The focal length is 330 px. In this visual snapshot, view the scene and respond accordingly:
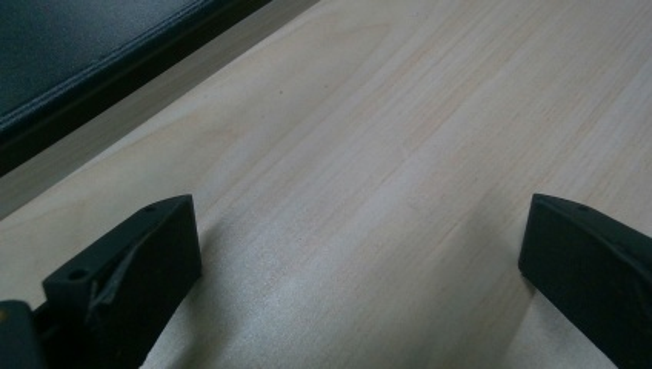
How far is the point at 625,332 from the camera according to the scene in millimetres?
62

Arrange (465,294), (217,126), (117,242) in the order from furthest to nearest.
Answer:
(217,126) > (465,294) > (117,242)

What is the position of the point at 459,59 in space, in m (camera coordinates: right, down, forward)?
(0.066, -0.062, 0.164)

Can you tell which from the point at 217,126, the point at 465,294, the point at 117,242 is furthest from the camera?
the point at 217,126

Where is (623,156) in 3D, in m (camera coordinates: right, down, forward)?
(0.122, -0.012, 0.136)

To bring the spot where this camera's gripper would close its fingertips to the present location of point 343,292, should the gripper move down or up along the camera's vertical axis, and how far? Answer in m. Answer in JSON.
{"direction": "down", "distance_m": 0.029}

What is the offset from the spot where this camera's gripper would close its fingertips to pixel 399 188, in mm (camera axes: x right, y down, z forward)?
(19, -6, 17)

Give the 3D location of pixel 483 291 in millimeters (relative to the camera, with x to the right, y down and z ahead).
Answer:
(53, 36, 112)

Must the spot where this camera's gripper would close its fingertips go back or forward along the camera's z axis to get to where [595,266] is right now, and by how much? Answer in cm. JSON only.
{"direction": "back", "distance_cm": 4.6}

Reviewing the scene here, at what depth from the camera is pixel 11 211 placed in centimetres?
12.8

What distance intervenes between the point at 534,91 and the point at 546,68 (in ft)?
0.06

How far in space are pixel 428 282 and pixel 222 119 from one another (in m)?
0.11

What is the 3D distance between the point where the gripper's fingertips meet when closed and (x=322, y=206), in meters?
0.02

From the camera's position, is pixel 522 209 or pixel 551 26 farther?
pixel 551 26

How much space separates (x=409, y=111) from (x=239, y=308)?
106mm

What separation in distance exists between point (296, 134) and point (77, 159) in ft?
0.31

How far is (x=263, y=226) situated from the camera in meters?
0.12

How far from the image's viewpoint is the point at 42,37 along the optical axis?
0.564 feet

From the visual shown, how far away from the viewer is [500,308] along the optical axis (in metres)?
0.11

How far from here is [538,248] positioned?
0.277ft

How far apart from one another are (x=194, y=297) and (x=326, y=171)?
0.07m

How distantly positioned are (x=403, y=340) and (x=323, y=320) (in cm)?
2.6

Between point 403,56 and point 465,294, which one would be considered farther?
point 403,56

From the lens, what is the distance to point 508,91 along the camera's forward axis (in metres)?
0.15

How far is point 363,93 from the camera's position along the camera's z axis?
153 mm

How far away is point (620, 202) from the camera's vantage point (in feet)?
0.42

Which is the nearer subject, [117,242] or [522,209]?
[117,242]
